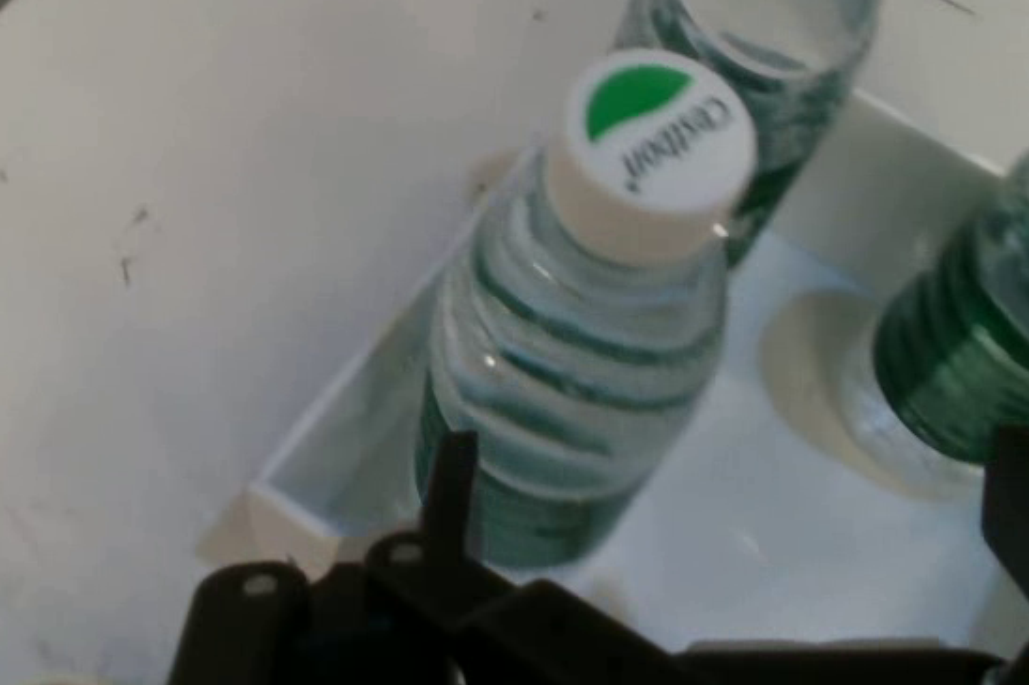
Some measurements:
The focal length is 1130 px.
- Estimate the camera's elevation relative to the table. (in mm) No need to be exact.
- 329mm.
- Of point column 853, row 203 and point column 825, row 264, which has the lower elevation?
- Point column 825, row 264.
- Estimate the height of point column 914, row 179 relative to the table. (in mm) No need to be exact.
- 60mm.
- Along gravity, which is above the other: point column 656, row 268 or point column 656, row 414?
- Point column 656, row 268.
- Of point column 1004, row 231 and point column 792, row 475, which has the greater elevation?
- Point column 1004, row 231.
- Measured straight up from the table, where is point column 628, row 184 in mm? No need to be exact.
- 185mm.
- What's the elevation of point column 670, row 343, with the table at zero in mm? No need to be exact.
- 141mm.
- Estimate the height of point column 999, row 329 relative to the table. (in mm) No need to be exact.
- 93mm.
